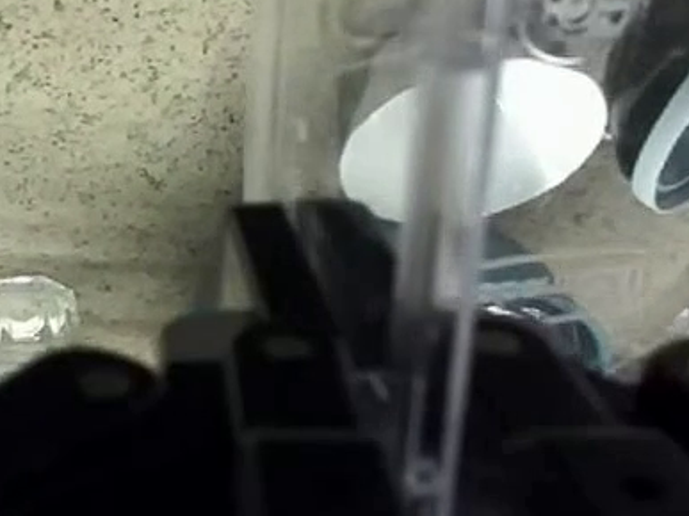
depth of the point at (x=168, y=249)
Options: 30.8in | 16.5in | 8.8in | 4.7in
30.8in
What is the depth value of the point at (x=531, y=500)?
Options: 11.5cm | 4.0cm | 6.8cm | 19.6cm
11.5cm
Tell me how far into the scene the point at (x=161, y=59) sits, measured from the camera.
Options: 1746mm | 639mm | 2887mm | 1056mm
639mm
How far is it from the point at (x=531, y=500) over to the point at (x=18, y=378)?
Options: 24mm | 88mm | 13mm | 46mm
46mm
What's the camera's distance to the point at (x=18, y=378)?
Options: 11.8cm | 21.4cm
11.8cm
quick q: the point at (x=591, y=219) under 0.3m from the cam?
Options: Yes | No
No
